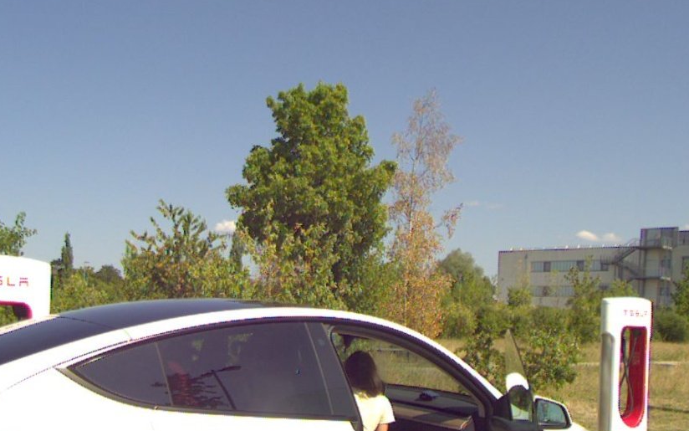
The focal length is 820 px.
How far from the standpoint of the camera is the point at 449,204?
3066 cm

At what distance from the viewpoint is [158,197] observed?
3251cm

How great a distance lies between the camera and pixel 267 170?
47.1 ft

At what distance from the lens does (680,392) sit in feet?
58.6

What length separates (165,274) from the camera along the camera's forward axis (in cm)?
3424

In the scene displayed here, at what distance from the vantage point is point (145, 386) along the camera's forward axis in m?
3.26

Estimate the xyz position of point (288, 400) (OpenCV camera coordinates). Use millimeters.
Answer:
(-246, 783, 3606)

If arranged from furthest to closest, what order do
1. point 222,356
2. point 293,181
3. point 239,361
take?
point 293,181
point 239,361
point 222,356

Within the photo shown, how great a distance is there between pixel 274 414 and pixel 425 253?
27578 millimetres

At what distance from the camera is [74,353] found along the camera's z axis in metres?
3.14

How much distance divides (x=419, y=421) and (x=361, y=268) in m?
10.3

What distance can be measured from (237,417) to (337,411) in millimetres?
812

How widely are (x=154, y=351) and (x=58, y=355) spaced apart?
0.45 metres

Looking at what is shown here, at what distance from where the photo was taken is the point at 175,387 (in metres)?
3.99

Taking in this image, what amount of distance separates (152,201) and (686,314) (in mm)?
44980

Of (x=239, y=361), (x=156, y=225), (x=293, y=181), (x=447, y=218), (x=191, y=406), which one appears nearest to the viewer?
(x=191, y=406)

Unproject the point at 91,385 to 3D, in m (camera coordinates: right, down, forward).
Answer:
(-0.99, 0.63, 3.07)

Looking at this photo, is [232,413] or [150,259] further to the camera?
[150,259]

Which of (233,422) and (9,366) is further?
(233,422)

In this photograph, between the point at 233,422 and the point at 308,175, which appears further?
the point at 308,175

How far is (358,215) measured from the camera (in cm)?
1489

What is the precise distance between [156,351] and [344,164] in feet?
37.5

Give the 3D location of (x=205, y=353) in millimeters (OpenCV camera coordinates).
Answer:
(-748, 705, 4324)
